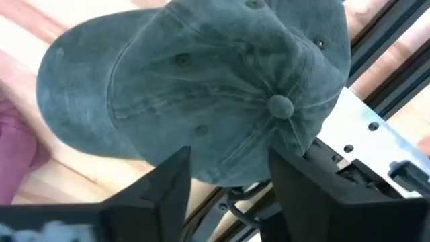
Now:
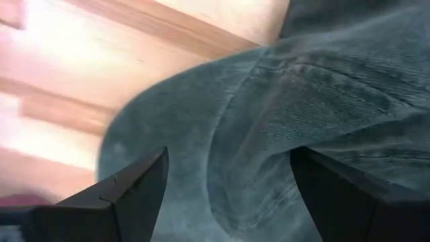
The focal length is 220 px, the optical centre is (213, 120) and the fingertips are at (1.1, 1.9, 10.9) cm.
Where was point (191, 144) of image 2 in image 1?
[106, 58]
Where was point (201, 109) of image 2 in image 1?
[119, 37]
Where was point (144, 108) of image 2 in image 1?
[85, 30]
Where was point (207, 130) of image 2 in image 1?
[118, 49]
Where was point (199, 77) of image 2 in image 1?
[128, 18]
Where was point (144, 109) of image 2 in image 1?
[85, 30]
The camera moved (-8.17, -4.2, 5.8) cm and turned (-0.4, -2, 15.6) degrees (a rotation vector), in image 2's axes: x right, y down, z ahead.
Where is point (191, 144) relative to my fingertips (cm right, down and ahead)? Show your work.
Match in image 1: (106, 58)
Lens distortion: small
Without the rotation = (106, 58) rotated by (0.4, 2, -15.6) degrees = (102, 87)
Parallax in x = 102 - 191 = -89 px
Pixels from centre = 102 - 213 = -111 px
Depth = (focal length * move right - pixels from centre * move ahead) / parallax = (220 * (-8.17) - (-111) * 5.8) / (-89) = (-1797.4 - (-643.8)) / (-89) = -1153.6 / (-89) = 13.0 cm
Right of the camera = (x - centre x) * depth / focal length = (191 - 213) * 13.0 / 220 = -1.3 cm
Down from the camera = (y - centre y) * depth / focal length = (144 - 120) * 13.0 / 220 = 1.4 cm
From the fingertips = (right, down, depth) - fingertips = (-1.3, 1.4, 13.0) - (1.1, 1.9, 10.9) = (-2.4, -0.5, 2.1) cm
Between the fingers? no
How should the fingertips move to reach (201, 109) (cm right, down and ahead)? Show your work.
Match in image 1: (119, 37)
Lens distortion: small
Without the rotation = (119, 37) rotated by (0.4, 2, -15.6) degrees = (109, 64)
Parallax in x = 109 - 201 = -92 px
Pixels from centre = 109 - 213 = -104 px
Depth = (focal length * move right - pixels from centre * move ahead) / parallax = (220 * (-8.17) - (-104) * 5.8) / (-92) = (-1797.4 - (-603.2)) / (-92) = -1194.2 / (-92) = 13.0 cm
Right of the camera = (x - centre x) * depth / focal length = (201 - 213) * 13.0 / 220 = -0.7 cm
Down from the camera = (y - centre y) * depth / focal length = (109 - 120) * 13.0 / 220 = -0.7 cm
From the fingertips = (right, down, depth) - fingertips = (-0.7, -0.7, 13.0) - (1.1, 1.9, 10.9) = (-1.8, -2.6, 2.1) cm
Between the fingers? no
